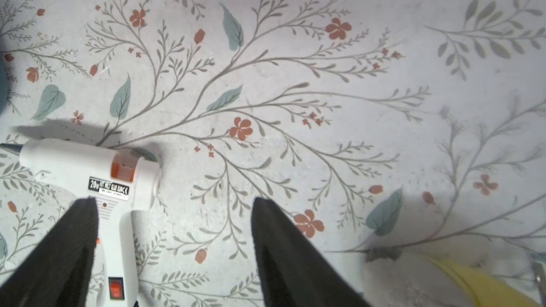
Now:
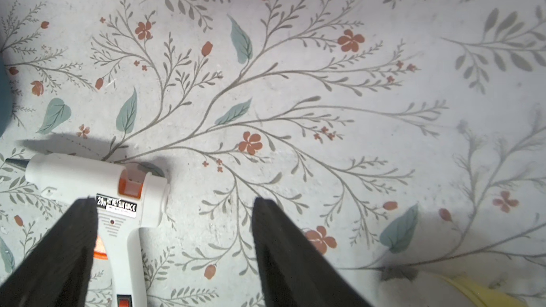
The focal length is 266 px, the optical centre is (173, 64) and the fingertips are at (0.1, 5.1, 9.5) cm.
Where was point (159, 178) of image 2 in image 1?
[151, 163]
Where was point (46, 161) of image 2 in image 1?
[40, 146]
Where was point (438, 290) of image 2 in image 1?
[420, 269]
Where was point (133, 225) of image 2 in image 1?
[125, 208]
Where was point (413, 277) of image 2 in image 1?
[397, 256]
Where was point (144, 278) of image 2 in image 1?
[135, 262]
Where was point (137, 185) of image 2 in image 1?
[130, 170]
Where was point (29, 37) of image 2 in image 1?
[25, 24]
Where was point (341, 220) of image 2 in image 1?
[328, 204]
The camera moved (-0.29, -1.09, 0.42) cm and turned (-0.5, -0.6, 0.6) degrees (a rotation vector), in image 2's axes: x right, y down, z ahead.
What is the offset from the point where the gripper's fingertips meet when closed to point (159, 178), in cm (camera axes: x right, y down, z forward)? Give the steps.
Same point in image 1: (151, 163)
Lens distortion: small
Without the rotation = (151, 163) rotated by (0.5, 0.6, -0.6) degrees = (155, 160)
Shift in y = 160 - 178 = -18 px
Pixels from centre = 160 - 64 = 96 px
Depth = (focal length × move down - pixels from centre × move ahead) / shift = (266 × (-1.09) - 96 × 0.42) / (-18) = (-289.94 - 40.32) / (-18) = -330.26 / (-18) = 18.3 cm
Right of the camera ≈ -1.0 cm
Down from the camera ≈ 7.3 cm
From the fingertips = (right, down, depth) - fingertips = (-1.0, 7.3, 18.3) - (0.1, 5.1, 9.5) = (-1.1, 2.2, 8.8) cm
Would the fingertips close on that exact spot? no
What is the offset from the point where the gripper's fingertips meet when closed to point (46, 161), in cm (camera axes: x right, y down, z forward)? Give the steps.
Same point in image 1: (40, 146)
Lens distortion: small
Without the rotation = (40, 146) rotated by (0.5, 0.6, -0.6) degrees = (45, 144)
Shift in y = 144 - 161 = -17 px
Pixels from centre = 144 - 64 = 80 px
Depth = (focal length × move down - pixels from centre × move ahead) / shift = (266 × (-1.09) - 80 × 0.42) / (-17) = (-289.94 - 33.6) / (-17) = -323.54 / (-17) = 19.0 cm
Right of the camera ≈ -9.1 cm
Down from the camera ≈ 6.5 cm
From the fingertips = (right, down, depth) - fingertips = (-9.1, 6.5, 19.0) - (0.1, 5.1, 9.5) = (-9.2, 1.4, 9.5) cm
Would the fingertips close on that exact spot? no
